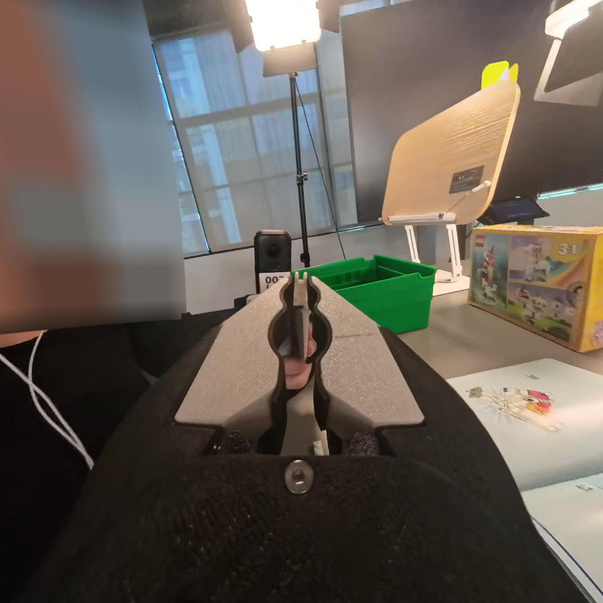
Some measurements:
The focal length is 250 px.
Operator: Is the spot at x=338, y=474 or is the spot at x=324, y=218 the farther one from the camera?
Robot: The spot at x=324, y=218.
Operator: Which is closer to the camera if you compare the spot at x=565, y=88 and the spot at x=600, y=22?
Robot: The spot at x=600, y=22.
Operator: The spot at x=558, y=124 is less than 83 centimeters from camera, true? Yes or no?
Robot: No.
Operator: What's the range from the camera to the spot at x=585, y=137? Measure in cm.
Robot: 137 centimeters.
Operator: Any idea how far the spot at x=404, y=61 is from the spot at x=600, y=22? Measure in cm.
Robot: 130 centimeters.
Operator: Estimate the true distance between the spot at x=565, y=88 and the spot at x=585, y=137. Measure in cm.
Robot: 154 centimeters.
Operator: What's the distance from my viewpoint to the spot at x=404, y=61? Measure in cm.
Robot: 127 centimeters.
